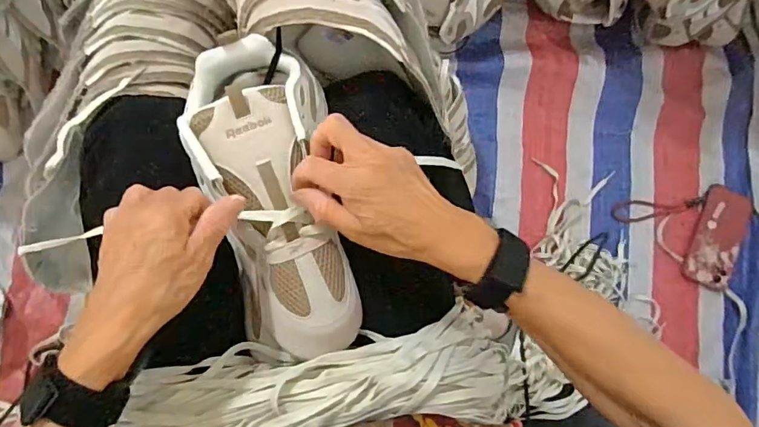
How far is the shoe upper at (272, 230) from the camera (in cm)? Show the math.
Edge pixels: (227, 44), (329, 351)
Physical size ≈ 26.0 cm
Size in pixels = √((329 − 227)² + (351 − 44)²) = 324 px
Focal length ≈ 490 px
Depth = focal length × physical size / size in pixels = 490 × 26.0 / 324 = 39.3 cm
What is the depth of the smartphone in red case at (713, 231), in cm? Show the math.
Edge pixels: (733, 191), (703, 286)
Physical size ≈ 15.7 cm
Size in pixels = √((733 − 703)² + (286 − 191)²) = 100 px
Depth = focal length × physical size / size in pixels = 490 × 15.7 / 100 = 76.9 cm
